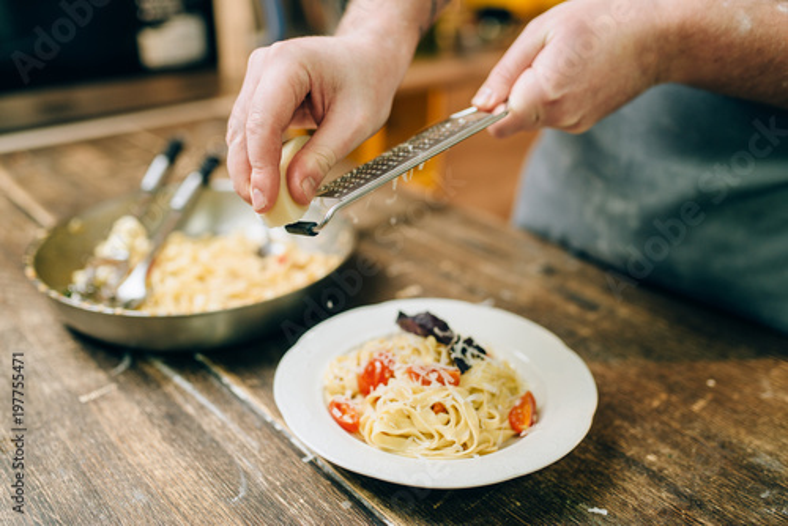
please estimate depth for the pasta on plate at (427, 392) Roughly 24.8 inches from the viewpoint.
The metal fork at (122, 246) further away than the metal grater at (391, 166)? yes
What's the 3D distance the metal grater at (391, 166) to the pasta on plate at (427, 392)? approx 6.8 inches
How far off is the pasta in pan at (205, 270) from whoever took this picture? It's roughly 33.2 inches from the lens.
Tell me by how much pixel (680, 104) is farther from the camera than pixel (610, 424). About 8.4 inches further away.
What distance separates pixel (675, 259) from the camera? Around 34.3 inches.
Find the real distance, not the image one, between the pasta in pan at (205, 270) and the metal fork at (122, 246). Approximately 3.8 inches.
